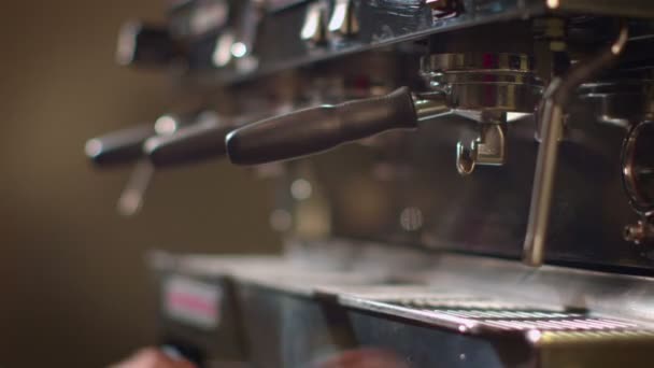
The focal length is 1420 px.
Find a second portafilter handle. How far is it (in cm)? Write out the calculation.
Pixel: (327, 128)
Edge pixels: (228, 150), (443, 102)
Apparent size = sqrt((443 - 228)^2 + (150 - 102)^2) = 220 px
True size: about 13.7 cm
Distance from the camera = focal length * true size / apparent size = 1420 * 13.7 / 220 = 88.4 cm
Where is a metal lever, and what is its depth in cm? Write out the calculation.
Pixel: (551, 145)
Edge pixels: (523, 259), (624, 23)
Apparent size = sqrt((624 - 523)^2 + (259 - 23)^2) = 257 px
True size: about 14.7 cm
Distance from the camera = focal length * true size / apparent size = 1420 * 14.7 / 257 = 81.2 cm
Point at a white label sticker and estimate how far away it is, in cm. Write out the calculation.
Pixel: (193, 301)
Edge pixels: (164, 287), (219, 315)
Apparent size = sqrt((219 - 164)^2 + (315 - 287)^2) = 62 px
True size: about 5.7 cm
Distance from the camera = focal length * true size / apparent size = 1420 * 5.7 / 62 = 130.5 cm
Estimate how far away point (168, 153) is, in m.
1.088
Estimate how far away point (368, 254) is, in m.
1.330
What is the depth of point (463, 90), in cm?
89.7
